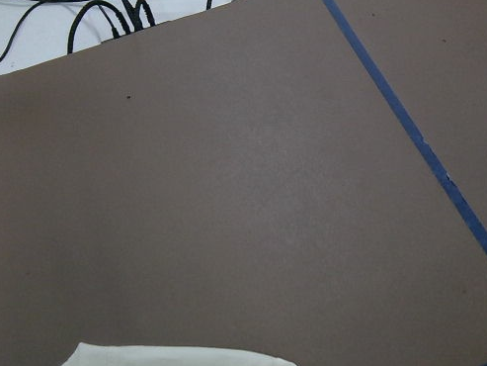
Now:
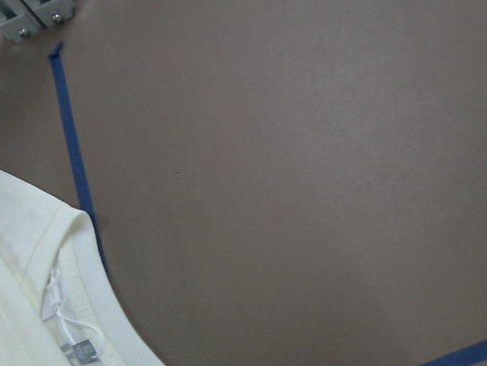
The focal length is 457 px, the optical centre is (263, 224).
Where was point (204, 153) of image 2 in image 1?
[59, 254]
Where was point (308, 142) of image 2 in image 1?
[158, 248]
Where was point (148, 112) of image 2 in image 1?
[9, 210]
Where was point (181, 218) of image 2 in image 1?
[27, 319]
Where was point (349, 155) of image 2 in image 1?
[193, 262]
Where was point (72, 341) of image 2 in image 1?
out of view
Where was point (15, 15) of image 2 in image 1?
out of view
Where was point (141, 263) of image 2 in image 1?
out of view
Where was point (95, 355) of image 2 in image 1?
out of view
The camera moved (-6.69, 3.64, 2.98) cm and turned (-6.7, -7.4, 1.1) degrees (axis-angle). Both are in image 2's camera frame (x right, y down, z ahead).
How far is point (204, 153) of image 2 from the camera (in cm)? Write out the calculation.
Same point in image 1: (59, 254)
Lens distortion: small
Without the rotation = (59, 254) rotated by (6.7, 7.4, -1.1) degrees = (127, 203)
Parallax in x = 127 - 204 = -77 px
Pixels from centre = 127 - 263 = -136 px
Depth = (focal length * move right - pixels from centre * move ahead) / parallax = (457 * (-6.69) - (-136) * 2.98) / (-77) = (-3057.33 - (-405.28)) / (-77) = -2652.05 / (-77) = 34.4 cm
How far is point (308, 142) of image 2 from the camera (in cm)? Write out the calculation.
Same point in image 1: (158, 248)
Lens distortion: small
Without the rotation = (158, 248) rotated by (6.7, 7.4, -1.1) degrees = (219, 196)
Parallax in x = 219 - 308 = -89 px
Pixels from centre = 219 - 263 = -44 px
Depth = (focal length * move right - pixels from centre * move ahead) / parallax = (457 * (-6.69) - (-44) * 2.98) / (-89) = (-3057.33 - (-131.12)) / (-89) = -2926.21 / (-89) = 32.9 cm
